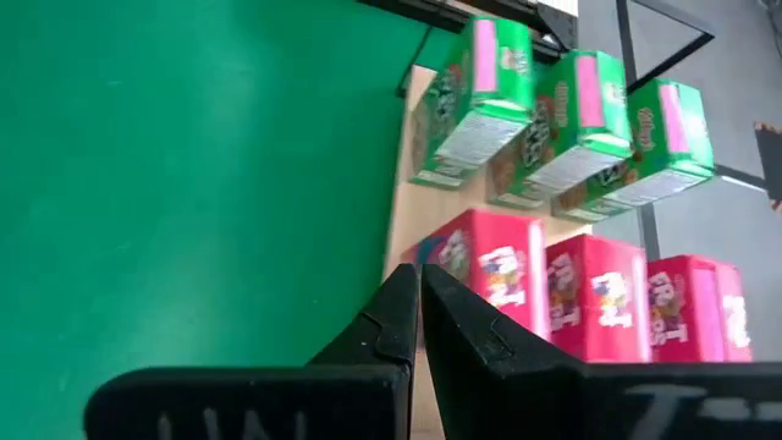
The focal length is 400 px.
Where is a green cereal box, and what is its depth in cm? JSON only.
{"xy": [473, 109], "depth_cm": 22.7}
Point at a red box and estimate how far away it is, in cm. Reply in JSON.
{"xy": [599, 301], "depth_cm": 20.8}
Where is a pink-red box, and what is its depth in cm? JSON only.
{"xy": [486, 246], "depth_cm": 19.7}
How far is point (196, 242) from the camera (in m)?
0.311
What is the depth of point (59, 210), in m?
0.290
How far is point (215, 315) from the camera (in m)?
0.300
